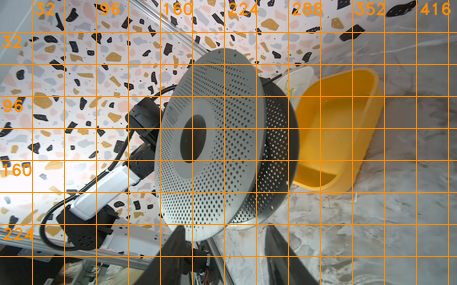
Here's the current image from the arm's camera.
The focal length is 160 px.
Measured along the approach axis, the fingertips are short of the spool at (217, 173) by 0.053 m.
